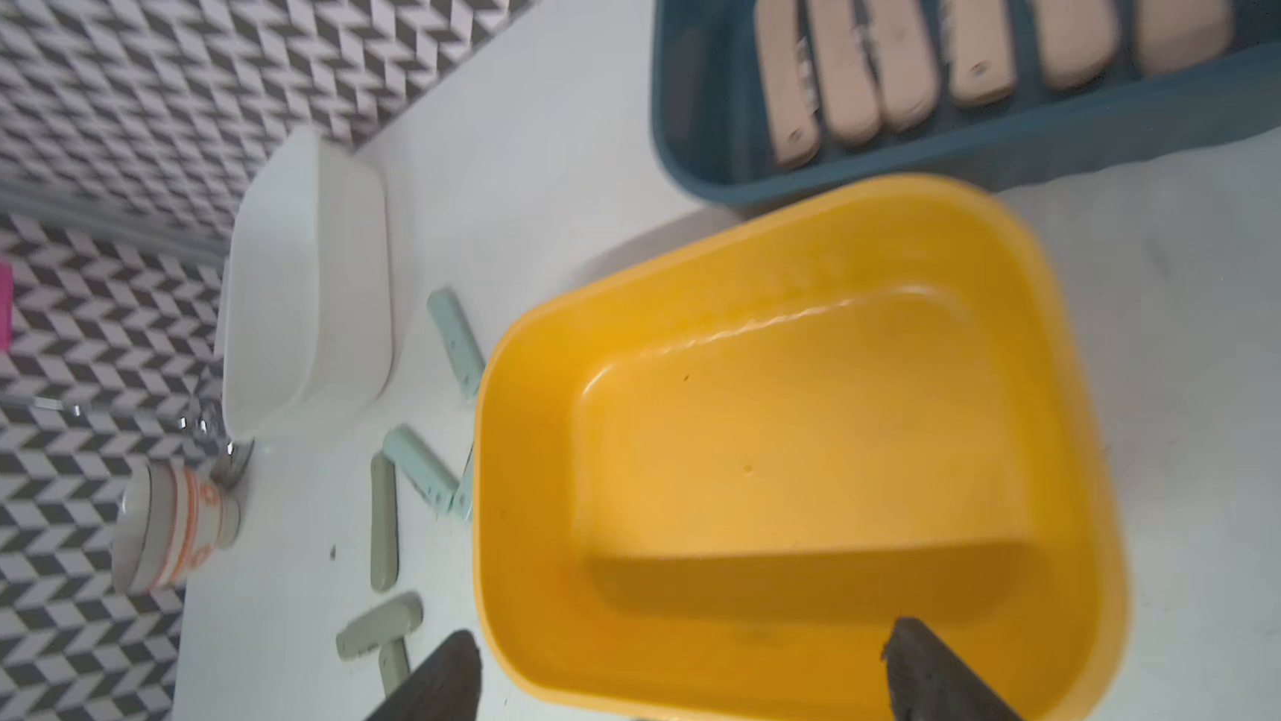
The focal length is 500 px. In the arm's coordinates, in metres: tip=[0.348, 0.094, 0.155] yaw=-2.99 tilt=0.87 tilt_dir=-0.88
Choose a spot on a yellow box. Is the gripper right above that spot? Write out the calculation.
Yellow box: pixel (788, 434)
Spot straight below the gripper: (816, 572)
Error right in the image ~ -0.007 m
Error up in the image ~ 0.054 m
Image right, in the arm's axes = (cos(yaw), sin(yaw)) = (cos(-2.99), sin(-2.99)) = (-0.989, -0.151)
Image up, in the arm's axes = (-sin(yaw), cos(yaw)) = (0.151, -0.989)
Move = error right * image right + error up * image up = -0.007 * (-0.989, -0.151) + 0.054 * (0.151, -0.989) = (0.015, -0.052) m
New position = tip + move = (0.348, 0.094) + (0.015, -0.052) = (0.363, 0.042) m
Length of the move = sqrt(0.015**2 + (-0.052)**2) = 0.054 m
Lined up (within 0.02 m)? 0.054 >= 0.02, so no
